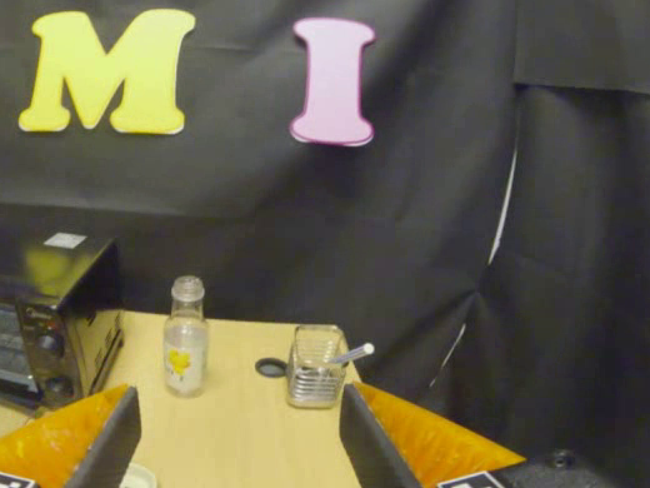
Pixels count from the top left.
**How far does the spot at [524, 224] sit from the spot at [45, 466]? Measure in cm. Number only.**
95.7

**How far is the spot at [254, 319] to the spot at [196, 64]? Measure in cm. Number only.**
62.2

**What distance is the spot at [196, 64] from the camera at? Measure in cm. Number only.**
67.7

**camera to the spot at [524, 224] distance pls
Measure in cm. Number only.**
85.5

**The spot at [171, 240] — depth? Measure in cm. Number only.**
77.3

